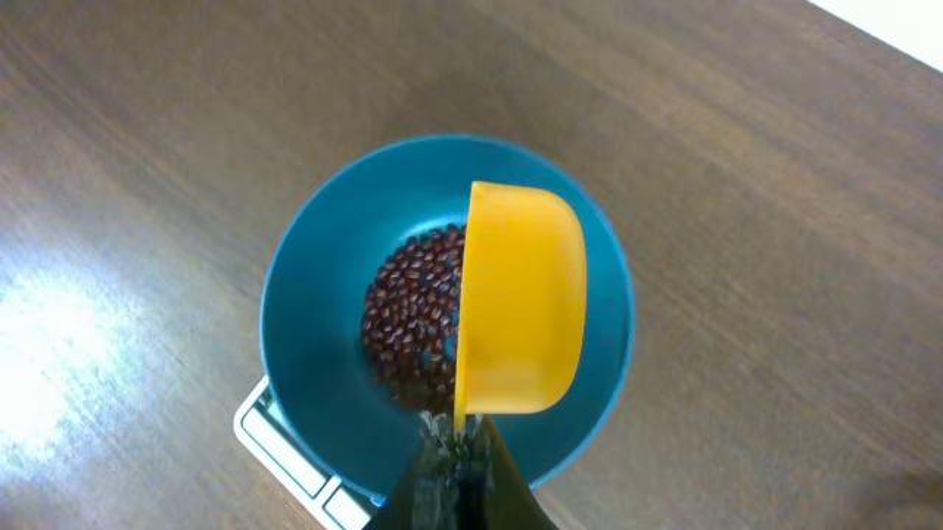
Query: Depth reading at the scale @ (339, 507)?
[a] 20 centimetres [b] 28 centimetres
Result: b
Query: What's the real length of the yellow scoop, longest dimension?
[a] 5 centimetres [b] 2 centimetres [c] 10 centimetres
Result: a
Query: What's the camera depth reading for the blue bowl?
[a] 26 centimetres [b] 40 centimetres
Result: a
